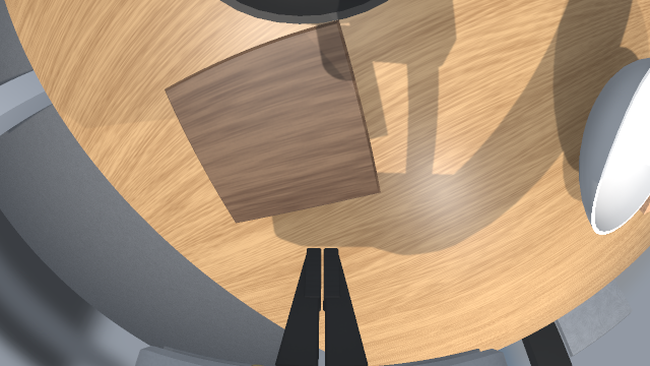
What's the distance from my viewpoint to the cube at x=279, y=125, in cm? That's 7.0cm.
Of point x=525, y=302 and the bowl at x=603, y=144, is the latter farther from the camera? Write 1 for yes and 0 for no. 0
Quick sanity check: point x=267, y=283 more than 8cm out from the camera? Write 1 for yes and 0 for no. 1
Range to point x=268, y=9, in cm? 7.7cm.
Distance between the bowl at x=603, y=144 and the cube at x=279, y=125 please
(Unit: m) 0.163m or so.
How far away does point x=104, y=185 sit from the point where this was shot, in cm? 115.4cm from the camera.
